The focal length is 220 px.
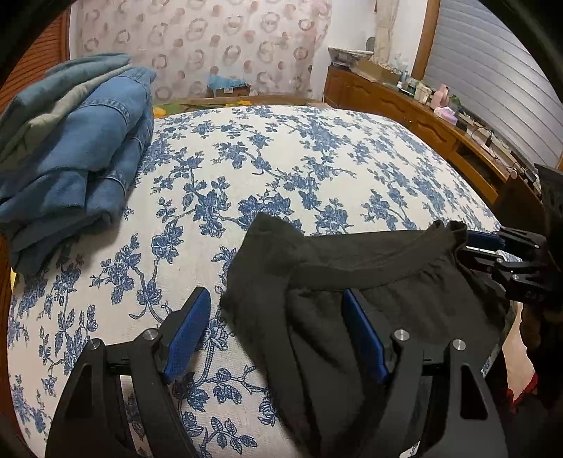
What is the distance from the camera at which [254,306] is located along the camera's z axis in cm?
10.6

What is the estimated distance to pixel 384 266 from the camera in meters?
0.133

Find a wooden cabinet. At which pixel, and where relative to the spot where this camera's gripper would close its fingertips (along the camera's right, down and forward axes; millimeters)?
(404, 109), offset (888, -918, 989)

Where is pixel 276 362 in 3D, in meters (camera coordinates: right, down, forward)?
(0.000, 0.060, 0.092)

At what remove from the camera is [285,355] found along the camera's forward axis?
9.4cm

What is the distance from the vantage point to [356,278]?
123 millimetres

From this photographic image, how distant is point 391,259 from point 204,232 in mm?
135

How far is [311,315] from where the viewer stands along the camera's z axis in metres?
0.105

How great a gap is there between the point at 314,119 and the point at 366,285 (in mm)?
291

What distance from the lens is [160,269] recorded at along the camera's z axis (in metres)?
0.127

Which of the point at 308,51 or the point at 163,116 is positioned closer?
the point at 163,116

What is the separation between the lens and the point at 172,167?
195 mm

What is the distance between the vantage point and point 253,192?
18.3 centimetres

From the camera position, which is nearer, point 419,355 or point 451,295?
point 419,355

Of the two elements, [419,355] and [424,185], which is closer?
[419,355]

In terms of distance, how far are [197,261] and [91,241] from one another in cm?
10.1

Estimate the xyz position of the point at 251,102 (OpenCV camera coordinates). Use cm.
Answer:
(-14.8, -78.7, 109.9)

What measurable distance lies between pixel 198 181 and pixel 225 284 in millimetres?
104
